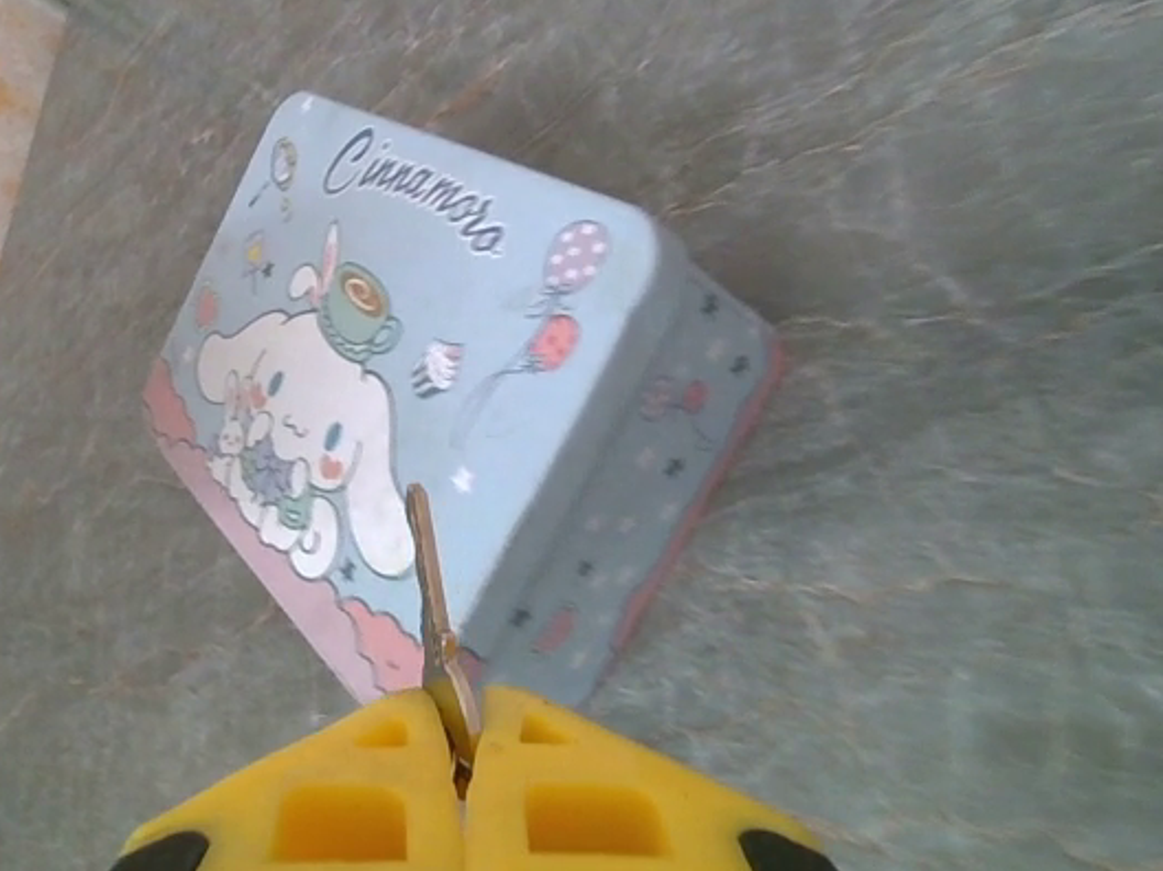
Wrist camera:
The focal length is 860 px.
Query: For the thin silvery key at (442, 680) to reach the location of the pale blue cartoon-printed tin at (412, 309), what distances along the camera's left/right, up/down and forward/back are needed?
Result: Left: 0.012 m, up: 0.053 m, forward: 0.132 m.
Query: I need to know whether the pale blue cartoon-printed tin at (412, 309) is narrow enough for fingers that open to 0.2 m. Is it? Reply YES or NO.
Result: YES.
